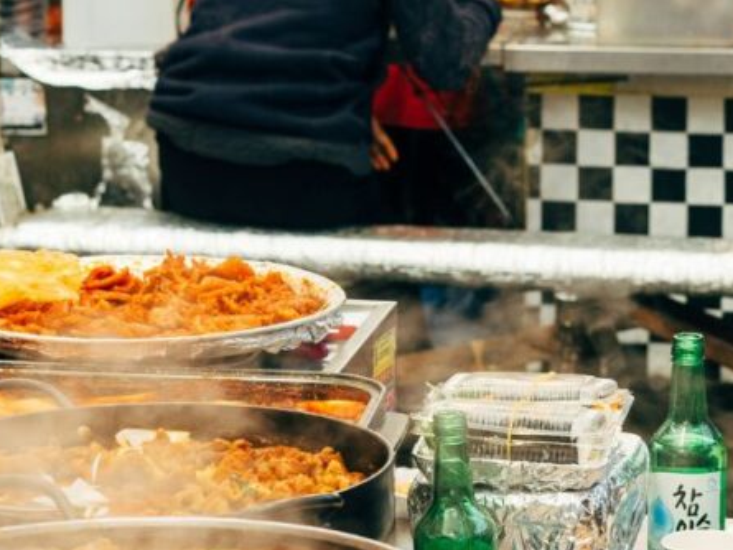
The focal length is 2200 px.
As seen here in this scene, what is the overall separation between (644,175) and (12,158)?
1.92 meters

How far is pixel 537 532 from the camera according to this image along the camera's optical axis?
2941mm

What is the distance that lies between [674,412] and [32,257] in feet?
3.72

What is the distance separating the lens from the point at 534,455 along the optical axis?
2978 millimetres

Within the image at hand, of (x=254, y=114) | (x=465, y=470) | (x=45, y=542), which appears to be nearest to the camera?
(x=45, y=542)

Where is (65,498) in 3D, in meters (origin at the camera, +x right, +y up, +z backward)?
(-0.31, -0.23, -2.31)

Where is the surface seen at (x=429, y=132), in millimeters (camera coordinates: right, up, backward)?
(208, 474, -7323)

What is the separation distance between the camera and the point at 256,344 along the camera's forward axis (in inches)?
132

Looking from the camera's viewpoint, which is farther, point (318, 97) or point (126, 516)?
point (318, 97)

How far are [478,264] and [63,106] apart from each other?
1.41 m

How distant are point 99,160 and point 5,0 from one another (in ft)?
1.84

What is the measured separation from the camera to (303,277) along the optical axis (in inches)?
147

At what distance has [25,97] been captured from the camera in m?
6.59

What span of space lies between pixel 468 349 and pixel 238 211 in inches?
35.8

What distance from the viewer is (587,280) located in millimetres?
6120

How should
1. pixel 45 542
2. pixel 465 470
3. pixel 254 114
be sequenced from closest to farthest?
pixel 45 542 → pixel 465 470 → pixel 254 114

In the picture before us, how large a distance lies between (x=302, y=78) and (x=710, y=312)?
65.7 inches

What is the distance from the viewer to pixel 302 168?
620cm

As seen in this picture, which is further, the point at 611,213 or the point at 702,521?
the point at 611,213

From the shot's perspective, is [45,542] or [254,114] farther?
[254,114]

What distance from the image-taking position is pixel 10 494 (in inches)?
104

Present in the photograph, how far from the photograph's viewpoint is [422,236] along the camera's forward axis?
246 inches

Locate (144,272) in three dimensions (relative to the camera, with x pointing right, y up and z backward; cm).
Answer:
(-38, 0, -376)
